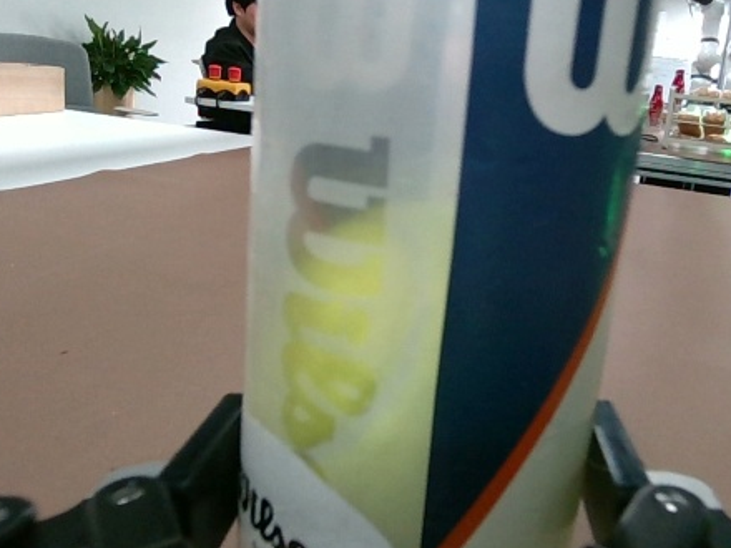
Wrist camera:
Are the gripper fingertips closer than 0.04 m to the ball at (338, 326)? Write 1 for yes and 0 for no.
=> 0
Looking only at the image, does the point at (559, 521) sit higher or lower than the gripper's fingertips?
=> lower
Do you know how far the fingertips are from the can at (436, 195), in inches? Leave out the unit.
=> 3.7
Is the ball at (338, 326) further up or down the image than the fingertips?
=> up
